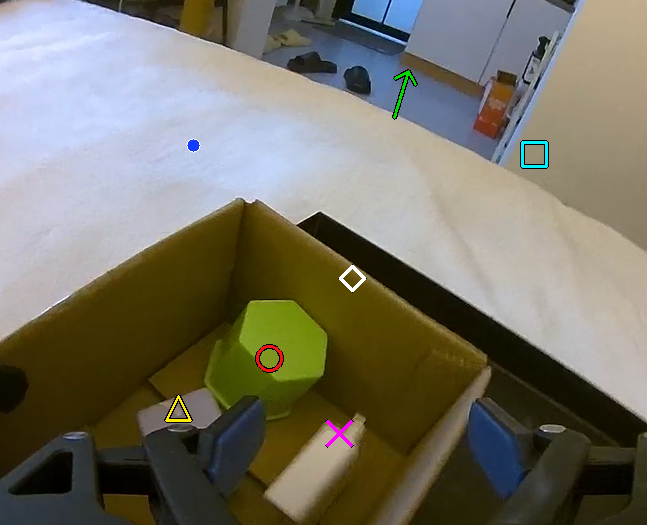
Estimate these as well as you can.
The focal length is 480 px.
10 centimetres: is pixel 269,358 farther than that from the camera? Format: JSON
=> {"estimate": true}
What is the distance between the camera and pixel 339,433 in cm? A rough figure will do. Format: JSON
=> {"estimate_cm": 22}
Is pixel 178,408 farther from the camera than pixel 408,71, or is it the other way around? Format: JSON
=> {"estimate": "pixel 408,71"}
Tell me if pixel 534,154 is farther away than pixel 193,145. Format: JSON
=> {"estimate": true}
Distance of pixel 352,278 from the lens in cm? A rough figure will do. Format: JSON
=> {"estimate_cm": 23}
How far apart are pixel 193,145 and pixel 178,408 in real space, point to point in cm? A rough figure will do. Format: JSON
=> {"estimate_cm": 35}
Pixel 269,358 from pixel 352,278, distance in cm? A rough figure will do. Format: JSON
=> {"estimate_cm": 5}
